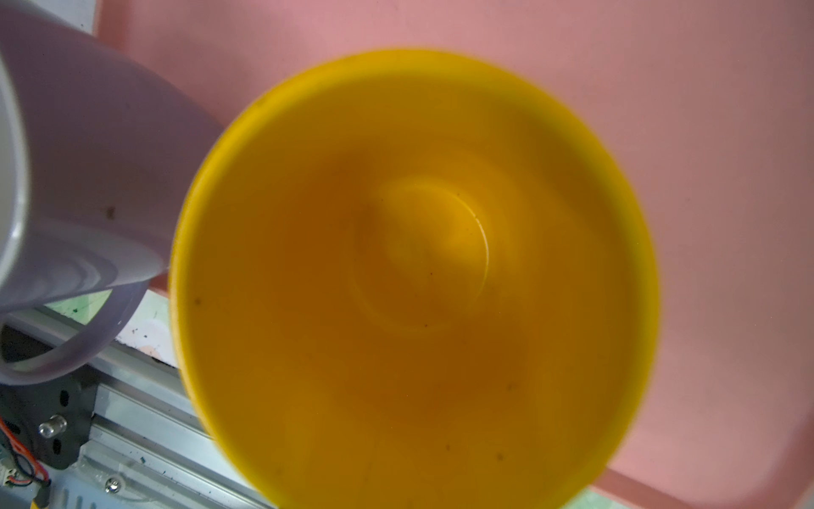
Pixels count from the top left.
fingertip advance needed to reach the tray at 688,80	75 mm
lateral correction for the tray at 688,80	right
